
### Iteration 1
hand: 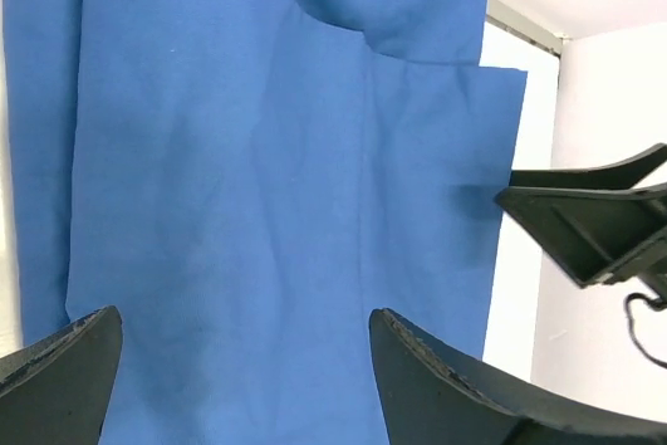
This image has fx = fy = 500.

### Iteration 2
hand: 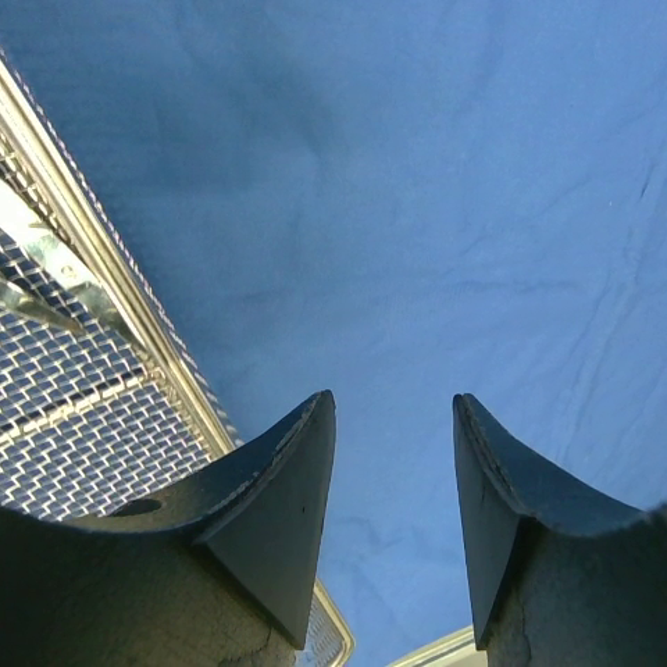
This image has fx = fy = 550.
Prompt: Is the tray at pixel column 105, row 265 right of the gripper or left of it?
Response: left

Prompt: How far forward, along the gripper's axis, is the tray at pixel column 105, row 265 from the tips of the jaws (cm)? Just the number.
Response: 1.4

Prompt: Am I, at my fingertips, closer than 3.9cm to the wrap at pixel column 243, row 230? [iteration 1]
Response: Nope

